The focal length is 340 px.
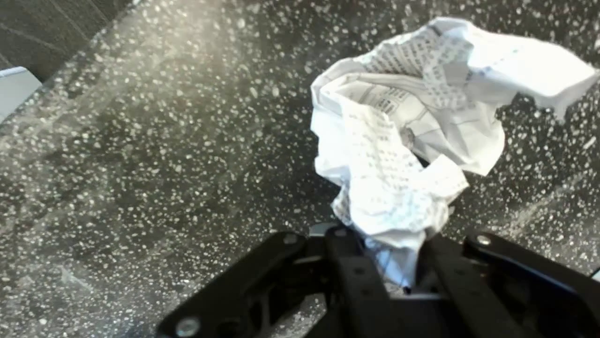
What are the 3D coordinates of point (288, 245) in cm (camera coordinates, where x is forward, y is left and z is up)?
(12.1, 0.4, -2.6)

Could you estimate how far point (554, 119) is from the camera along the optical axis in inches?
6.34

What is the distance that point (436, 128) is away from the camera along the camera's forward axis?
14.1 cm

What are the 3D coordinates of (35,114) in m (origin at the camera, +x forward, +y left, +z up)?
(0.159, 0.123, 0.026)

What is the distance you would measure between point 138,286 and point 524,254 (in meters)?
0.197

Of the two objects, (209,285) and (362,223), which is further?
(362,223)

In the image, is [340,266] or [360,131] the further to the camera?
[360,131]

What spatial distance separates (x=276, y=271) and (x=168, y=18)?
4.38 inches

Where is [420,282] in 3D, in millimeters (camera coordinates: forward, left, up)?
(121, -42, -39)

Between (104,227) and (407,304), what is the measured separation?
164 millimetres

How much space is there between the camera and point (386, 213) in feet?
0.391

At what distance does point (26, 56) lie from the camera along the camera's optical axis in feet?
2.988

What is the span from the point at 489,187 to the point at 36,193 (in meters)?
0.232

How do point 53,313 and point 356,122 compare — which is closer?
point 356,122

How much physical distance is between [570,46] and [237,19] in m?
0.141

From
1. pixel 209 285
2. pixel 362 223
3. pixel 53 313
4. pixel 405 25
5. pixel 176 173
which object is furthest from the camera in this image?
pixel 53 313

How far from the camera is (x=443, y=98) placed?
132 mm

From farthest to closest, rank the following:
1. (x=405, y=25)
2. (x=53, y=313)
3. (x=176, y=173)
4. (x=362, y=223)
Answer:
1. (x=53, y=313)
2. (x=176, y=173)
3. (x=405, y=25)
4. (x=362, y=223)

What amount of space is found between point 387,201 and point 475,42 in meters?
0.061

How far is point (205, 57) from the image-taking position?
5.87 inches

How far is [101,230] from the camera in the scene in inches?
7.33

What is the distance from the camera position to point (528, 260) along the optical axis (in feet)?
0.366

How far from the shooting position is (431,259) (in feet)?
0.368
